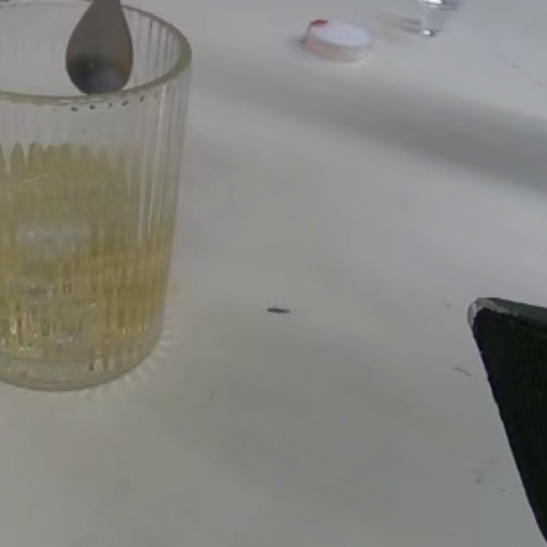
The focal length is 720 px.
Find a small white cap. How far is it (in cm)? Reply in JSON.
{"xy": [332, 40], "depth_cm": 42.5}
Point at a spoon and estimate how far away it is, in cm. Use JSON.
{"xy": [101, 49], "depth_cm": 20.4}
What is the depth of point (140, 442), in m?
0.20
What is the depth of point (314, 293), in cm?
25.8
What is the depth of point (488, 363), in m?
0.10
